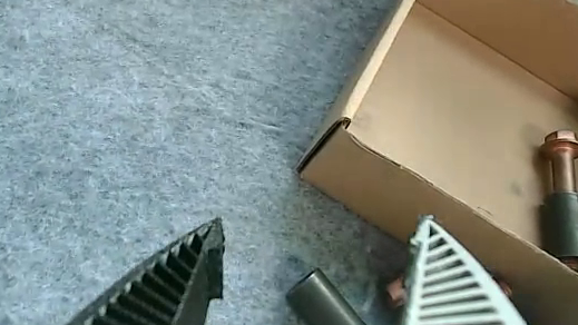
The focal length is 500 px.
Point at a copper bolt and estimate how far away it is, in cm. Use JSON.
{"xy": [562, 148], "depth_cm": 26.3}
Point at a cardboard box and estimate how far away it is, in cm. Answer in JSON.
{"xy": [478, 66], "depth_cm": 29.0}
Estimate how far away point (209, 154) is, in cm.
22.6
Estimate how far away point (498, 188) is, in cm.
25.4
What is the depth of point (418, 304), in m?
0.097
